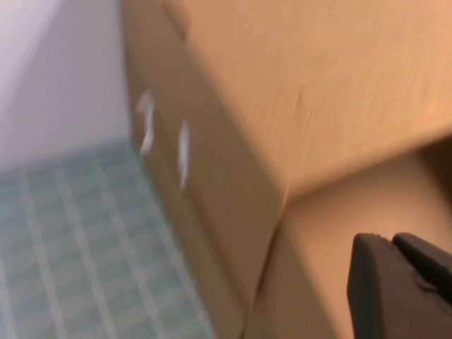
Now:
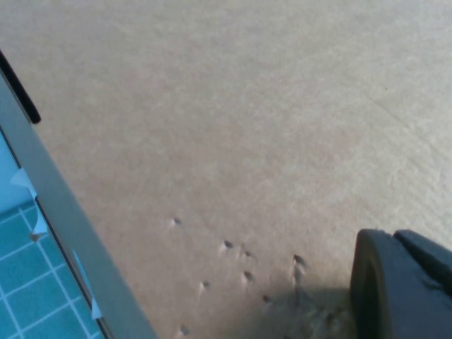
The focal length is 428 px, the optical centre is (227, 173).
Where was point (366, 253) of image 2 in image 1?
on the gripper
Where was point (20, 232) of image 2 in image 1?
[121, 164]
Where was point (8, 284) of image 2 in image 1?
[112, 196]
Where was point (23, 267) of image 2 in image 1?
[123, 186]
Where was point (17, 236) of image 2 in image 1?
[119, 166]
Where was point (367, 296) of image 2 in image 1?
on the gripper
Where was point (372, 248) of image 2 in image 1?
on the gripper
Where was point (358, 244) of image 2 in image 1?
on the gripper
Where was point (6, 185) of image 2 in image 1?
[116, 129]
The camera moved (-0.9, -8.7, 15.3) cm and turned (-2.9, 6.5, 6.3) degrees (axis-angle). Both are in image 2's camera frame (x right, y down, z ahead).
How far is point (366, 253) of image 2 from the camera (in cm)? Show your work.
Same point in image 1: it moves with the camera, so can't triangulate
Estimated depth ≈ 10.7 cm
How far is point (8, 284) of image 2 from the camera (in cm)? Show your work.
Same point in image 1: (112, 196)
Lens distortion: small
Corrected for the turn = (112, 196) rotated by (2.9, -6.5, -6.3) degrees = (61, 190)
Shift in y = 190 - 284 = -94 px
Pixels from centre = 190 - 173 = 17 px
Depth = (focal length · move down - pixels from centre · move ahead) / shift = (428 · (-8.7) - 17 · 15.3) / (-94) = (-3723.6 - 260.1) / (-94) = -3983.7 / (-94) = 42.4 cm
